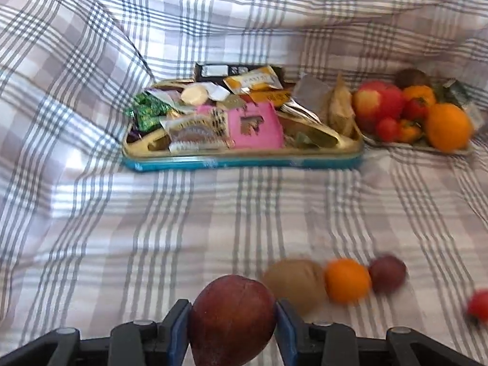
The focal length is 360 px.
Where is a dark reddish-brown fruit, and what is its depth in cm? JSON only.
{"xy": [231, 322], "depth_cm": 12.7}
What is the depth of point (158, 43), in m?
0.52
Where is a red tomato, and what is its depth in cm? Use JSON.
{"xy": [484, 304], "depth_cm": 26.1}
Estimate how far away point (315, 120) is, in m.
0.43
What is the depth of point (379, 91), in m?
0.43
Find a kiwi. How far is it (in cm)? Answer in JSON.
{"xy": [407, 77], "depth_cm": 50.6}
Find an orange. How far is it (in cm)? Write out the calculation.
Pixel: (348, 281)
Endpoints: (345, 258), (351, 303)
Apparent span = sqrt((351 - 345)^2 + (303 - 258)^2) = 45 px
Actual span: about 3.8 cm
Depth = focal length * actual span / apparent span = 360 * 3.8 / 45 = 30.4 cm
